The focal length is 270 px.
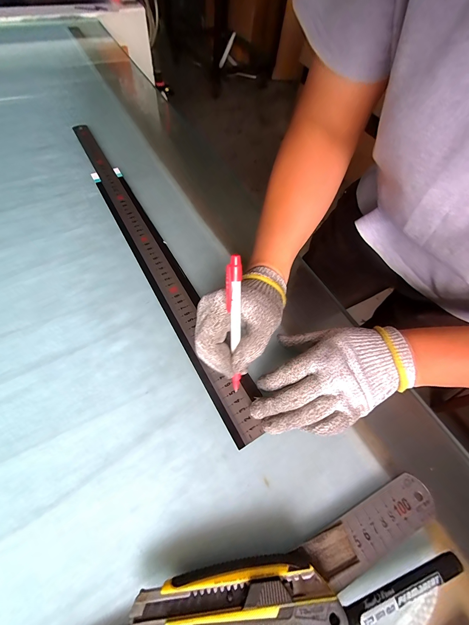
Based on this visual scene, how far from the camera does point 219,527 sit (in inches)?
9.13

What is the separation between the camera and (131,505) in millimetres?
240

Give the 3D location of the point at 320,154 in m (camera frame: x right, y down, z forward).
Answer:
(0.097, -0.178, 0.301)

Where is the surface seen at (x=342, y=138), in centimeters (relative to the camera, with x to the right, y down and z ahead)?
(12.0, -19.4, 29.8)

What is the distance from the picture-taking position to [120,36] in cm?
87.2

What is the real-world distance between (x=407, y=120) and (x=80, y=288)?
0.376 m

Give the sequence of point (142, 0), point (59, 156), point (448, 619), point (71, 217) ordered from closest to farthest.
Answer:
point (448, 619)
point (71, 217)
point (59, 156)
point (142, 0)

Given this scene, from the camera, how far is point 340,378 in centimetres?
25.3

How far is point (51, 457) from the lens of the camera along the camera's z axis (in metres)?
0.252

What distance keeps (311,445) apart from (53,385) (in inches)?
11.00

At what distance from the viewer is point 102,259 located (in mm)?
368

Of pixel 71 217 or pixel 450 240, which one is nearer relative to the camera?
pixel 450 240

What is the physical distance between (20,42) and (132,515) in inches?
49.00

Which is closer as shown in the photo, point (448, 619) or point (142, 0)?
point (448, 619)

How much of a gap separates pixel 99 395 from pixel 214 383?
0.122m

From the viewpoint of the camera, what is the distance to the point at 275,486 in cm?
25.4

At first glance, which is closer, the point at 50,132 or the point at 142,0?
the point at 50,132

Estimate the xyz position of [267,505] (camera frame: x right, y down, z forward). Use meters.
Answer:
(0.030, 0.176, 0.243)

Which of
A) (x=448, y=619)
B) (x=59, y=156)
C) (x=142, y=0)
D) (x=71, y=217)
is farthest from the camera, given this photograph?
(x=142, y=0)

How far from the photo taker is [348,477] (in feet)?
0.853

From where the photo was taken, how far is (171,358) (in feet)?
1.017

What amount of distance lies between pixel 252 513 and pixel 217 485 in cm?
3.9

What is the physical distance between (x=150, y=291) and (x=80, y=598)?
0.287m
